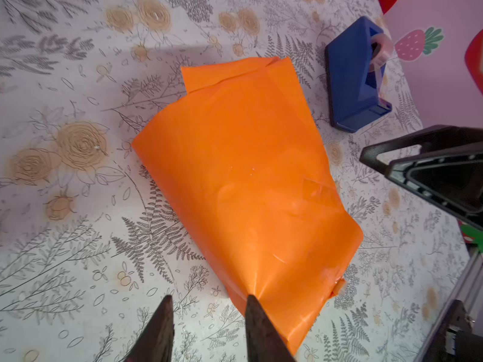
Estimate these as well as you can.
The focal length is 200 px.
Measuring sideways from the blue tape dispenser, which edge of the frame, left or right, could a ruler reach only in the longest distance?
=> left
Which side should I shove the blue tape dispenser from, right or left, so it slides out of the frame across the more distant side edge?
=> right
